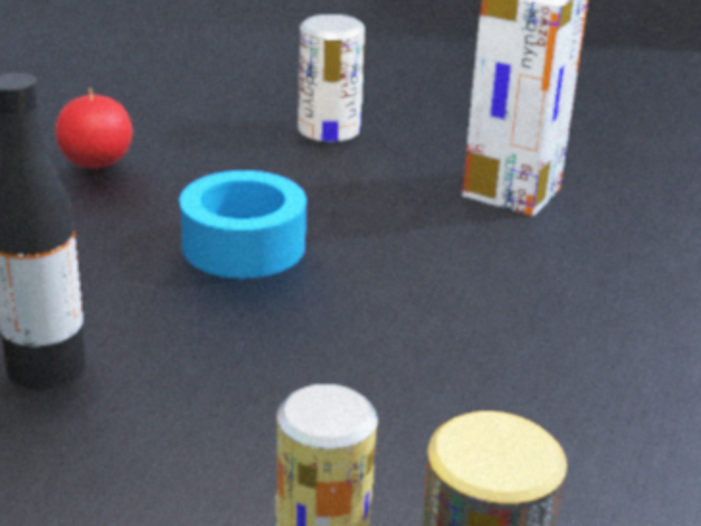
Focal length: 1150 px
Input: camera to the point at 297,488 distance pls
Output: 61.6 centimeters
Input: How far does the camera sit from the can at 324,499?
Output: 61.4 centimeters
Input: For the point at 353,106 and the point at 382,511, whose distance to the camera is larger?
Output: the point at 353,106
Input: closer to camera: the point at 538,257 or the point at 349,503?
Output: the point at 349,503
